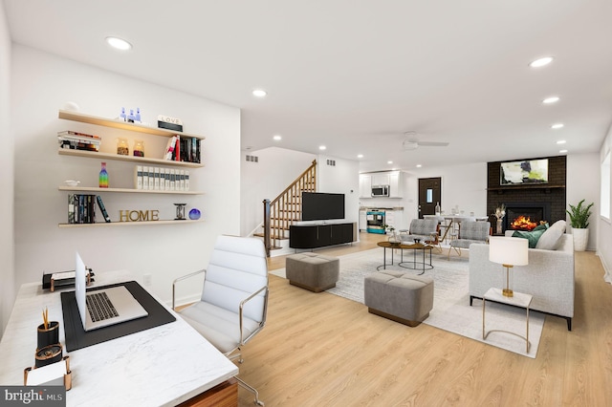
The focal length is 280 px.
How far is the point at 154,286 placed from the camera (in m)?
3.11

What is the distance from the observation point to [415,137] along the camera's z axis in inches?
204

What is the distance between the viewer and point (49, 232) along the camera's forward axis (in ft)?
8.18

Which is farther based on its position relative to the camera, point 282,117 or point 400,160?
point 400,160

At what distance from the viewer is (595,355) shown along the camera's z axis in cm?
231

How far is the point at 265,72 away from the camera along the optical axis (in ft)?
9.24

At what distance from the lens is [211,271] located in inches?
82.6

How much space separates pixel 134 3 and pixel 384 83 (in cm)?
233

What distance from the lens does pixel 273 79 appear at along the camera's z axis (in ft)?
9.82

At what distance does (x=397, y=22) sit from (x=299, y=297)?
3.17 metres

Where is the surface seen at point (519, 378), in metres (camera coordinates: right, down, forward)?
(1.54, 1.27, 2.03)

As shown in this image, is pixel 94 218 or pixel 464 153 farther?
pixel 464 153

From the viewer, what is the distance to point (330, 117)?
4344 millimetres

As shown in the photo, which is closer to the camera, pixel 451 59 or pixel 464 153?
pixel 451 59

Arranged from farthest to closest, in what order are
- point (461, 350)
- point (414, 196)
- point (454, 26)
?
1. point (414, 196)
2. point (461, 350)
3. point (454, 26)

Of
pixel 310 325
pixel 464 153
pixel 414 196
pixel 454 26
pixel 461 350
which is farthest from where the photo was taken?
pixel 414 196

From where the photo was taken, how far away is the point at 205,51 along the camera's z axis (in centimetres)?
244

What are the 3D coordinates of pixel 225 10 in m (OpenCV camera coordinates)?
(-0.55, -1.32, 1.91)

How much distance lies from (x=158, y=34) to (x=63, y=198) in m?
1.69

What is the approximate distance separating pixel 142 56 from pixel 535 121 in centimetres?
545

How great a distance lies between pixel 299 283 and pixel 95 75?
11.2ft

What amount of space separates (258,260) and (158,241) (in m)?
1.84

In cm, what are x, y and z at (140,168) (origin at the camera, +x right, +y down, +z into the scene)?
(-168, -35, 283)
